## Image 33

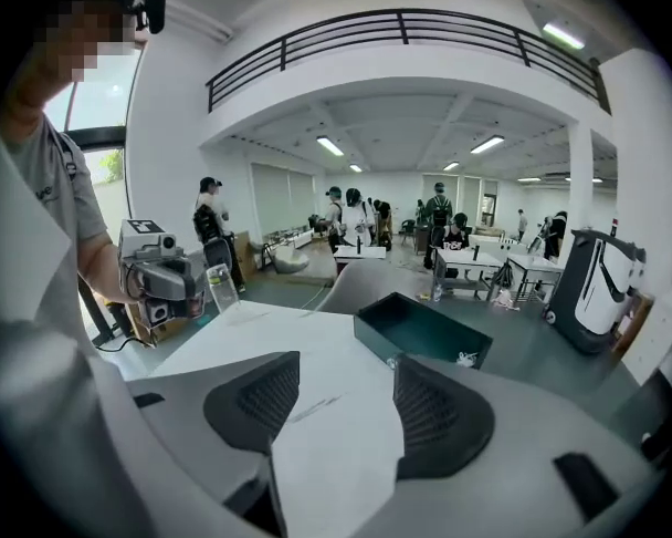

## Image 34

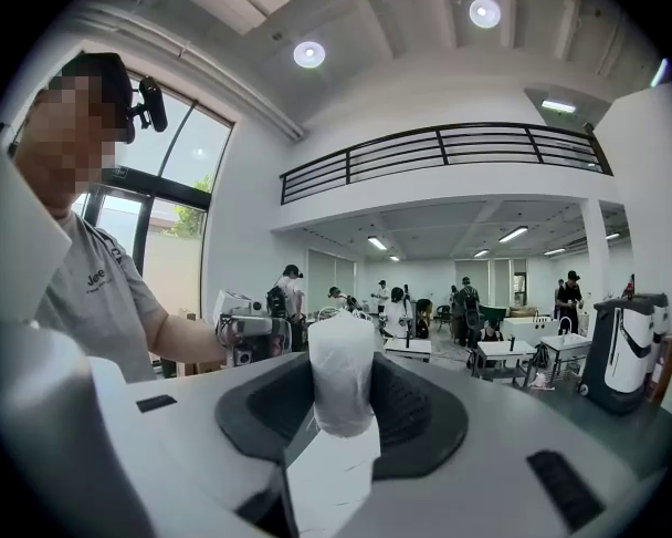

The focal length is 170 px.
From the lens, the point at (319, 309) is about 4.73 m away.
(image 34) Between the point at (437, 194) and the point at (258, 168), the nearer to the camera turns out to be the point at (437, 194).
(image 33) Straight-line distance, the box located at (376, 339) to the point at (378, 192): 6.00 m.
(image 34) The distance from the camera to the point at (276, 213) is 3.16 m.
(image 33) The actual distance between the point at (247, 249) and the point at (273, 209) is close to 1.42 m.
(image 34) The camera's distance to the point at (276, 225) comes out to 3.13 m.
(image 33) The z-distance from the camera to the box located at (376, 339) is 0.30 m.
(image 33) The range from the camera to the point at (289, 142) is 3.22 m.
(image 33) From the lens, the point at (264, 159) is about 3.44 m away.
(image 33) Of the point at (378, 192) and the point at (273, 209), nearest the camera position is the point at (273, 209).
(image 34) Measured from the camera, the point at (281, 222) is 3.08 m away.
